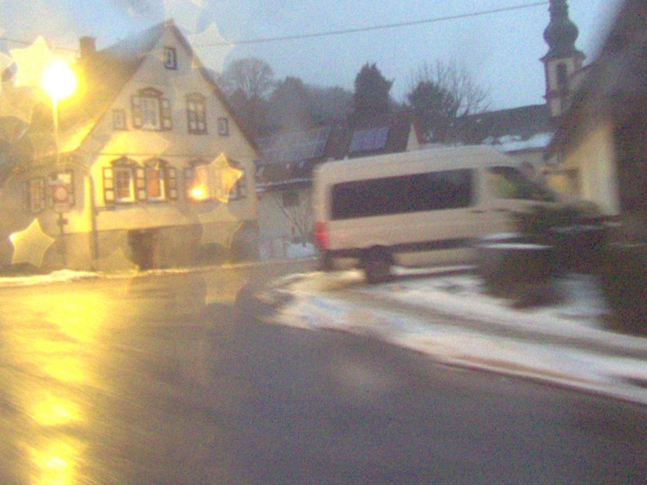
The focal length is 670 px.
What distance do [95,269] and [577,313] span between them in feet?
60.6

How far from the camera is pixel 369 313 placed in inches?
384

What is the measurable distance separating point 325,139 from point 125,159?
34995 mm

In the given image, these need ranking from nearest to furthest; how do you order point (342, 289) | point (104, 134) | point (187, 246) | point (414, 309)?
point (414, 309)
point (342, 289)
point (104, 134)
point (187, 246)

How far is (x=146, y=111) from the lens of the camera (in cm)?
2578

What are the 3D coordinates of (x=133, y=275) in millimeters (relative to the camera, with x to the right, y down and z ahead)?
(-7130, 1183, 24596)

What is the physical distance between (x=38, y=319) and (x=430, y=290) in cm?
707

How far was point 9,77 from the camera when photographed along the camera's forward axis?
33.2 meters

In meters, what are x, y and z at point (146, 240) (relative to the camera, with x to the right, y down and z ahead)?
(-6.83, -0.09, 25.20)

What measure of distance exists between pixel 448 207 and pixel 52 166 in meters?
14.3

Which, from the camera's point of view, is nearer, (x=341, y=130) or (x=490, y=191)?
(x=490, y=191)

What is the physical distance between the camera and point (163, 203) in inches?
1021

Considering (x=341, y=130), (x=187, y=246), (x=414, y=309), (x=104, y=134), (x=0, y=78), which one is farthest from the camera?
(x=341, y=130)

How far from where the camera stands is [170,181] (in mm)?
26075

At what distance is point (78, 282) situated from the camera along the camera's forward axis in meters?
20.3

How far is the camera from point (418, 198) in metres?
13.9

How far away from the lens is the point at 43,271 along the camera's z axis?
83.1 feet

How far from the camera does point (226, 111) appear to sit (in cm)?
2860

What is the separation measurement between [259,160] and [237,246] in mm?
4048

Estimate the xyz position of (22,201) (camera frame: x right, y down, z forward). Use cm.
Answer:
(-1235, -160, 2631)

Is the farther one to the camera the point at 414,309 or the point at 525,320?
the point at 414,309

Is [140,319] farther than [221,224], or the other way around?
[221,224]

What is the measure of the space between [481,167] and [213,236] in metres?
16.1
